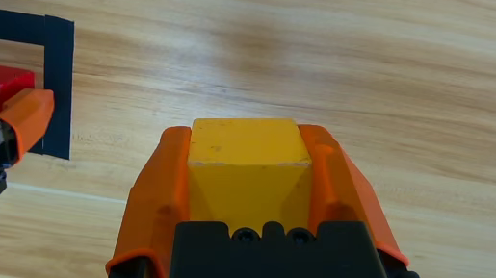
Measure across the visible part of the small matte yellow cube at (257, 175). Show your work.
Actual span ≈ 3.8 cm
Endpoints: (190, 176), (311, 175)
Apparent span = √((311 - 190)² + (176 - 175)²) = 121 px
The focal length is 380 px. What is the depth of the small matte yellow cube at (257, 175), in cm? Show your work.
Distance = focal length × actual span / apparent span = 380 × 3.8 / 121 = 11.9 cm
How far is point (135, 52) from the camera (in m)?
0.255
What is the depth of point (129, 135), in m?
0.274
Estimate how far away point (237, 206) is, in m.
0.122
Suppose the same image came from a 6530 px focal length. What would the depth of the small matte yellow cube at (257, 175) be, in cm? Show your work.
Distance = focal length × actual span / apparent span = 6530 × 3.8 / 121 = 205.1 cm
